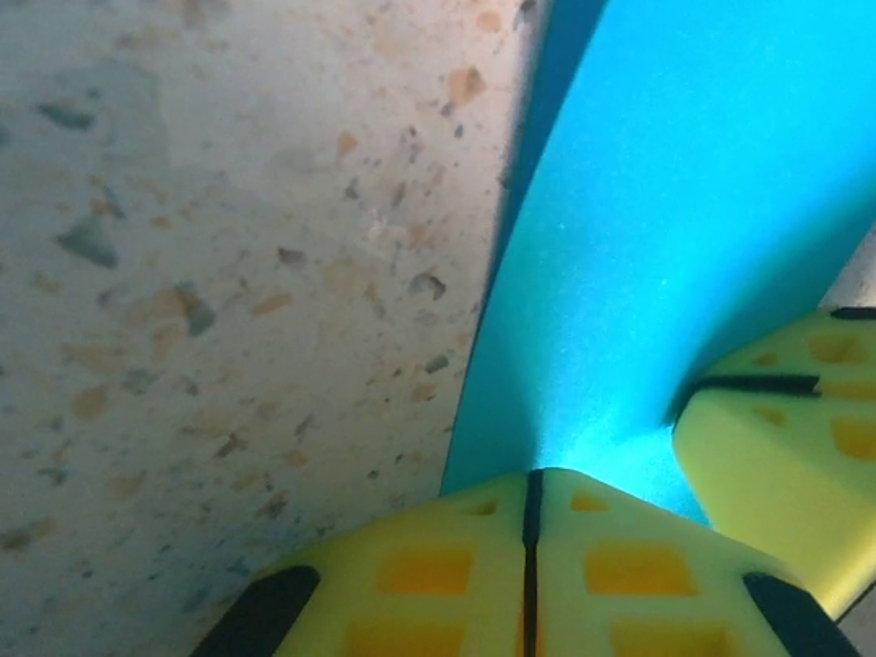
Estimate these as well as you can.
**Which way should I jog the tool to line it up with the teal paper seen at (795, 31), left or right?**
Right, I think.

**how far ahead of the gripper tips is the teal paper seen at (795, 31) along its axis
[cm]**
Estimated 1.9 cm.

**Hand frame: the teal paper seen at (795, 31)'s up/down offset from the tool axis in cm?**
Target offset 6.3 cm up.

